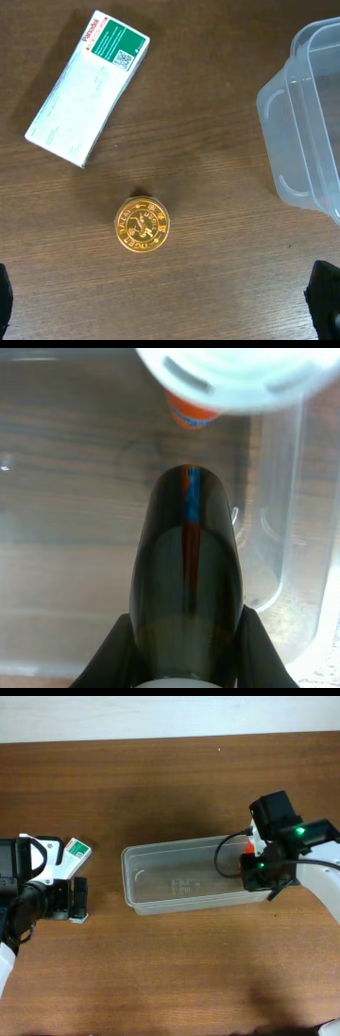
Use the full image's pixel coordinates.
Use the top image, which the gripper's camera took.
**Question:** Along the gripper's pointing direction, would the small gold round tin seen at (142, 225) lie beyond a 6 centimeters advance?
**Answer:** Yes

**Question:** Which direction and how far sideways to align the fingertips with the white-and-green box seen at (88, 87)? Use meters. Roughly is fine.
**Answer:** Left 0.06 meters

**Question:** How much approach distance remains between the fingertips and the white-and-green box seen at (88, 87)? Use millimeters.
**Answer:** 177 millimeters

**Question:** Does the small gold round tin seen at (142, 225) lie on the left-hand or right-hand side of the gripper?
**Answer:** Left

